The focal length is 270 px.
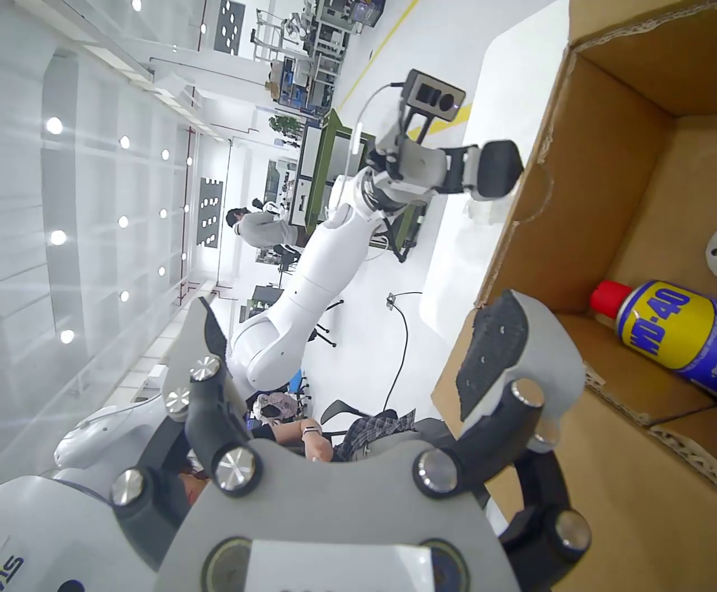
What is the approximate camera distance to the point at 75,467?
318mm

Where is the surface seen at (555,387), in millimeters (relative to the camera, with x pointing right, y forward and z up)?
(56, 70, -27)

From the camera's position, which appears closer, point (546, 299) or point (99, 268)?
point (546, 299)

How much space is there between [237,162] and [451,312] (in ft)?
21.434

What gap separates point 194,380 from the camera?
77 millimetres

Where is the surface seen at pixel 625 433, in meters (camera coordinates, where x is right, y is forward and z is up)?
(0.152, 0.132, -0.080)

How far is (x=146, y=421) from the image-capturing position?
14.50 inches

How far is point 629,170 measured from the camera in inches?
9.41

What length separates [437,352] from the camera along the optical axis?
1.552 meters

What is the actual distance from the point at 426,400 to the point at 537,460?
1.682m

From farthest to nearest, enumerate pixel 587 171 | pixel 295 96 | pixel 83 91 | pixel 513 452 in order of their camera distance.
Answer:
pixel 295 96 > pixel 83 91 > pixel 587 171 > pixel 513 452

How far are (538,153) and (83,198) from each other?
18.874 feet

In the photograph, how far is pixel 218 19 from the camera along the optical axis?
4648 mm

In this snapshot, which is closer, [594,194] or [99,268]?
[594,194]

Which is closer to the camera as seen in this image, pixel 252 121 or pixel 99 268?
pixel 99 268

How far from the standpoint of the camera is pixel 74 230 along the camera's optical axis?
379.7 centimetres

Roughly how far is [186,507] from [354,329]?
9.089 feet

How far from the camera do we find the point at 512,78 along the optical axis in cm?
42.6

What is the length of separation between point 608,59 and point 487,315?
0.261m

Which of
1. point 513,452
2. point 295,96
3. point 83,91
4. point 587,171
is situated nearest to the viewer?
point 513,452

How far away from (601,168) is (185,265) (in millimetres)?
7291

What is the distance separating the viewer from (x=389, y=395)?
1.978m

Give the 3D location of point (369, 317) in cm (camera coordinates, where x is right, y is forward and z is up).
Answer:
(17.0, 253.6, -28.9)
